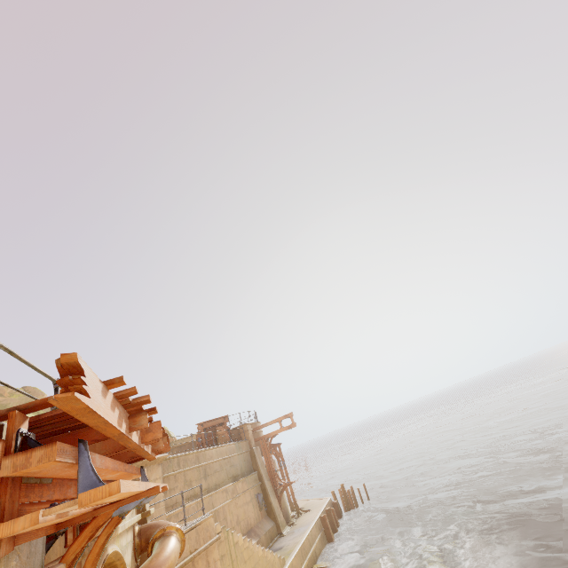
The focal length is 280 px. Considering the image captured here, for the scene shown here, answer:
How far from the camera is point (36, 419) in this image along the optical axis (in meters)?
2.35

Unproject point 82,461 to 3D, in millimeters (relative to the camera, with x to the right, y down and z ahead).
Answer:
(-1514, 1340, 2139)

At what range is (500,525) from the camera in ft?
48.9

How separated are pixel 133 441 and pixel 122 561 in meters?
3.71

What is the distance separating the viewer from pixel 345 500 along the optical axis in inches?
930

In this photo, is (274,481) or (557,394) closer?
(274,481)

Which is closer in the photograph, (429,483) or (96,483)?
(96,483)

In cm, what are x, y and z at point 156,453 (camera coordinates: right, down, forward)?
(-235, 312, 525)

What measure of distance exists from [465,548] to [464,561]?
2.17 metres

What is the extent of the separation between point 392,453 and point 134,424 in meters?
60.6

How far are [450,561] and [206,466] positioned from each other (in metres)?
12.3

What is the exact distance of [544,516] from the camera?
14242 millimetres

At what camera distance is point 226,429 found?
1925 centimetres

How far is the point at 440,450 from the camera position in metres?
38.4

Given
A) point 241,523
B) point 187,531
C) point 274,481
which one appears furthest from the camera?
point 274,481

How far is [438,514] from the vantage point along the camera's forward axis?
19.1 metres

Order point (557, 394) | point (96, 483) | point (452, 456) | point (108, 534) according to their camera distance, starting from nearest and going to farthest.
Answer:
1. point (96, 483)
2. point (108, 534)
3. point (452, 456)
4. point (557, 394)

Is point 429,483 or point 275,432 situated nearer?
point 275,432

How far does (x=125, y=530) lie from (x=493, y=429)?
157ft

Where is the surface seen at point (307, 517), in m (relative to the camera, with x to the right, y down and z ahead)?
(1.65, 16.44, 19.97)

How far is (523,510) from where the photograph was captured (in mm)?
15492

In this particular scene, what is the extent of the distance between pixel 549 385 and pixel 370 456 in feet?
133

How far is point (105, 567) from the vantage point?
4844mm
